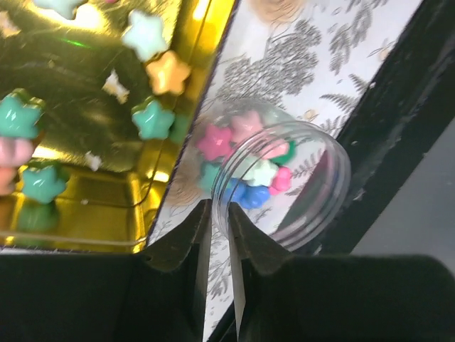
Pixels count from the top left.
Q: Looking at the picture, what's the actual width of the teal star candy at pixel x=143, y=35? Report lengths in inches.
A: about 0.9 inches
Q: how far between the teal star candy at pixel x=143, y=35 and the gold tin at pixel x=60, y=58
Report lengths in inches.
A: about 1.8 inches
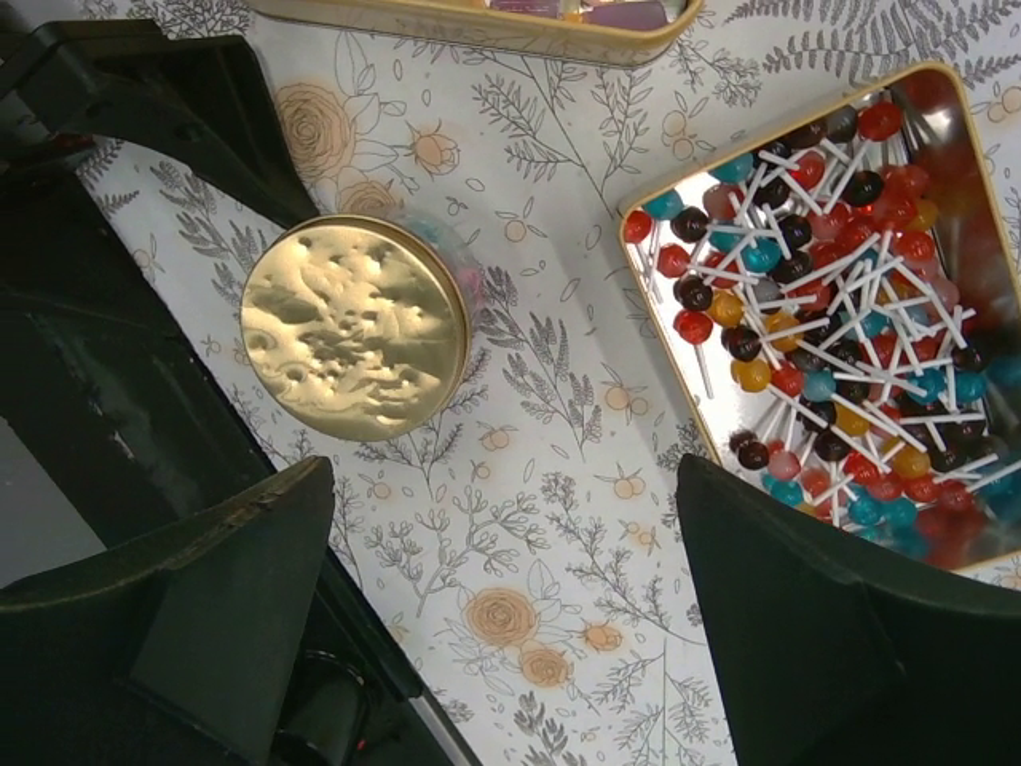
Q: Looking at the picture, what's the actual width of the gold lid? Report lengths in inches.
A: about 3.2 inches
